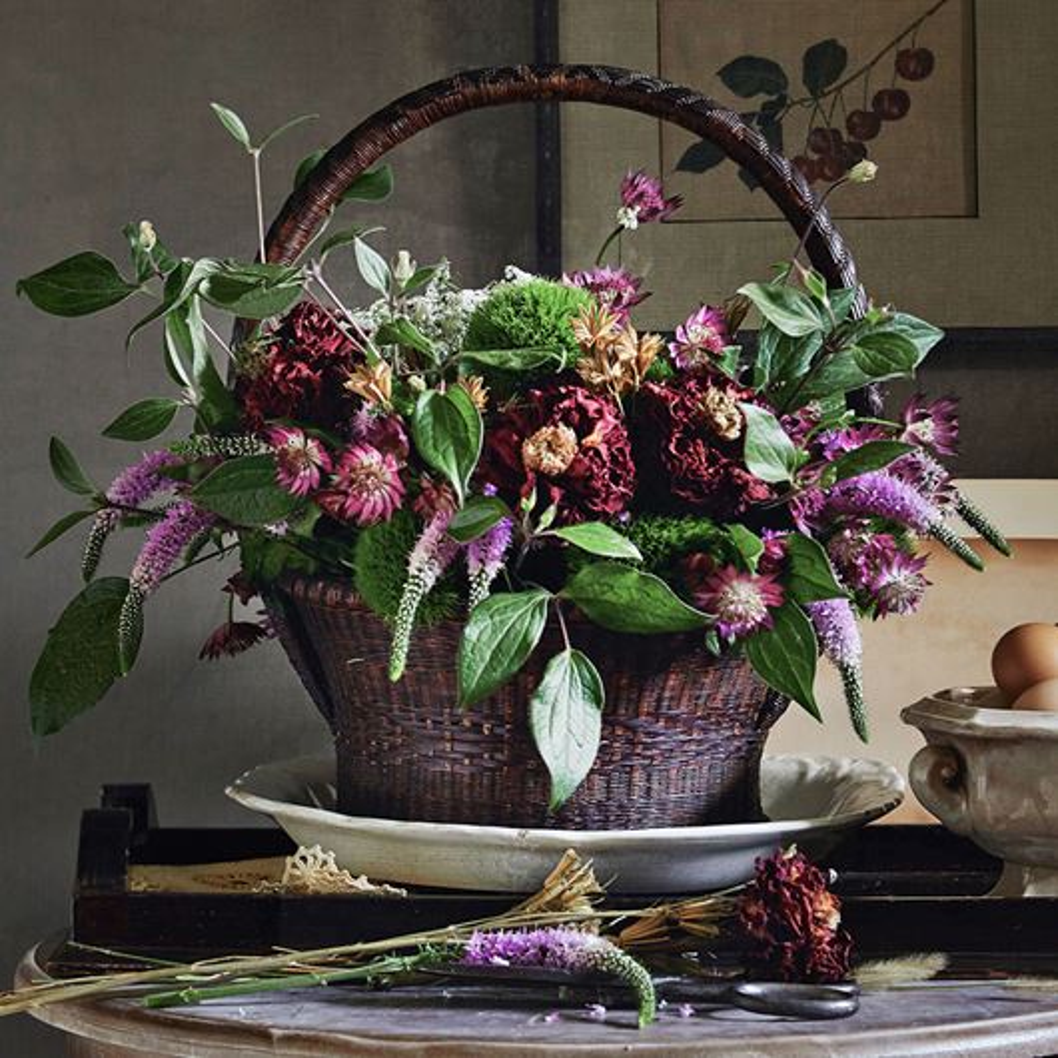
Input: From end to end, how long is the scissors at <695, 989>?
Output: About 0.2 meters
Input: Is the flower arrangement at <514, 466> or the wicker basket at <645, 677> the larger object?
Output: The flower arrangement
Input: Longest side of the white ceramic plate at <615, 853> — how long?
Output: About 0.4 meters
